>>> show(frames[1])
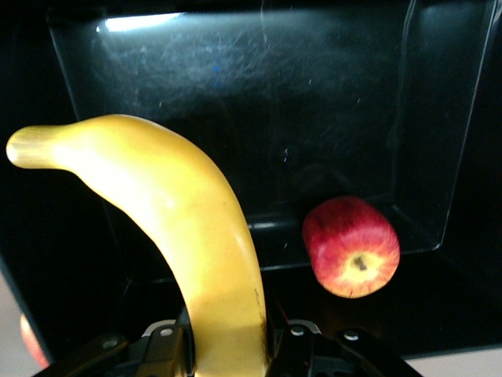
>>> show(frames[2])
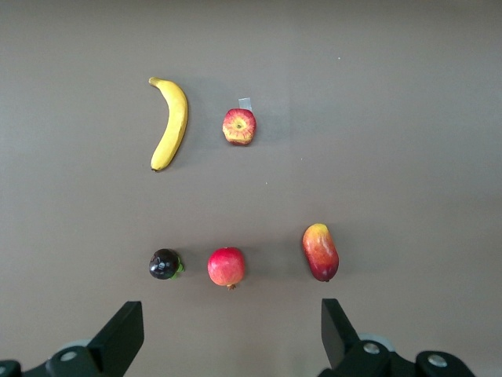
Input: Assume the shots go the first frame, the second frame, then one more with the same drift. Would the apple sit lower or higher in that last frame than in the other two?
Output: Higher
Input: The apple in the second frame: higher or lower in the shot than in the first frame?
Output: Higher
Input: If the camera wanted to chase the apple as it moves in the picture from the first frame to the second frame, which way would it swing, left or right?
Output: Left
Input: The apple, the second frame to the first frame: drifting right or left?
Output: Right
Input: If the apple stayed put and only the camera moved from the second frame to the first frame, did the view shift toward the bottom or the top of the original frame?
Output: The top
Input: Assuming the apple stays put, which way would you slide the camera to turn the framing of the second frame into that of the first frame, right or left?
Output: Left
